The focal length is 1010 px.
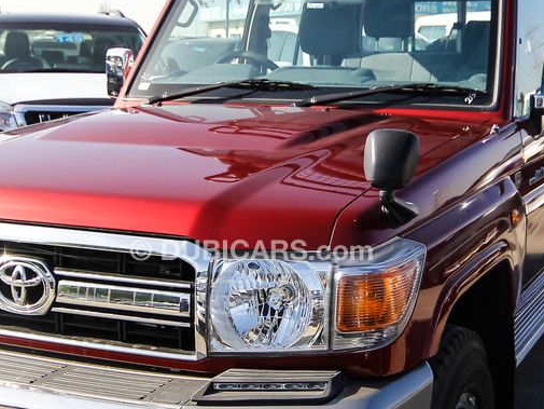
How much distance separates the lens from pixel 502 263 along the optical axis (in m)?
3.26

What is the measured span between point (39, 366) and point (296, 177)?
825mm

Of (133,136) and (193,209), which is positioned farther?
(133,136)

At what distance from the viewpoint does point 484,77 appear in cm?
366

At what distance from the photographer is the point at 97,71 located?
33.1 feet

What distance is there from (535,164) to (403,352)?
1.52 meters

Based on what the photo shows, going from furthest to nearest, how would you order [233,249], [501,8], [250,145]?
[501,8] > [250,145] > [233,249]

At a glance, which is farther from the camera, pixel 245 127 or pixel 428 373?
pixel 245 127

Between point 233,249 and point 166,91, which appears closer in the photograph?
point 233,249

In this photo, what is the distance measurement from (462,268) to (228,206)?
0.74 meters

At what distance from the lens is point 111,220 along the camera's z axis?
248 centimetres

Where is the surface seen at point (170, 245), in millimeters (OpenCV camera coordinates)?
(-243, 99, 2425)

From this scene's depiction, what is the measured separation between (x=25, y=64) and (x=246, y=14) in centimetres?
617

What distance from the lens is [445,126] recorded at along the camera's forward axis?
3.43m

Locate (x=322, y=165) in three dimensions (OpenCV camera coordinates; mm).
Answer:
(139, -106, 2808)

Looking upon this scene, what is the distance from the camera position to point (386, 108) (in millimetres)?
3627

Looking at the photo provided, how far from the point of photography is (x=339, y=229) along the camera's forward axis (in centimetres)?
241

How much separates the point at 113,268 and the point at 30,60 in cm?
782

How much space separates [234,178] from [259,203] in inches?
7.7

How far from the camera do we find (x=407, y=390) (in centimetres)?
243

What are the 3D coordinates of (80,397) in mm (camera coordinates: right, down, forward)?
(-446, 449, 2331)

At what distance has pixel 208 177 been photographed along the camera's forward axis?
266 cm

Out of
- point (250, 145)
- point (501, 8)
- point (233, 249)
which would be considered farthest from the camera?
point (501, 8)
